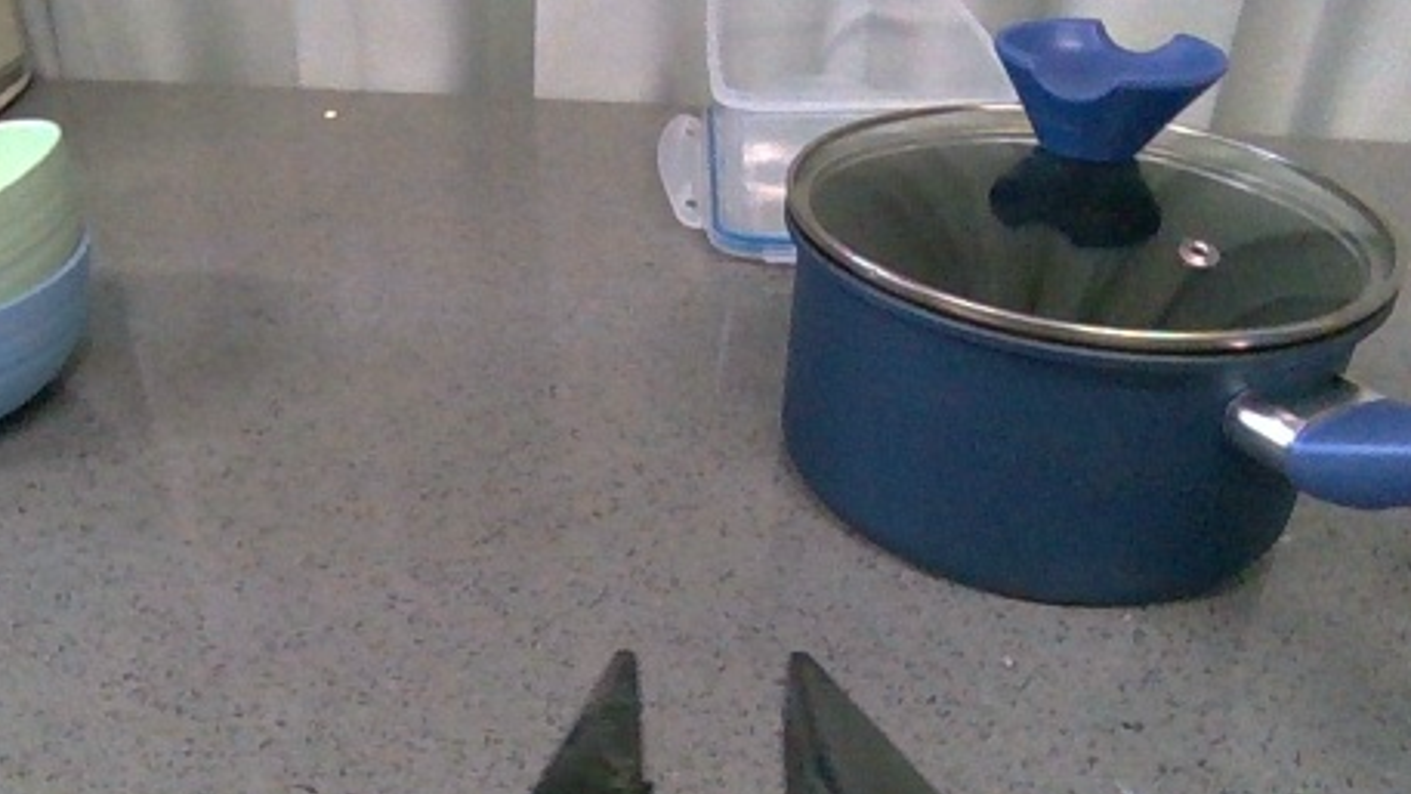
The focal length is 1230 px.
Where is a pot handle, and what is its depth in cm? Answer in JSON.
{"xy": [1353, 446], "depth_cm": 27.5}
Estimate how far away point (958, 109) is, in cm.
42.6
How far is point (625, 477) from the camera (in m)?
0.40
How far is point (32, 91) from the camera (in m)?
0.77
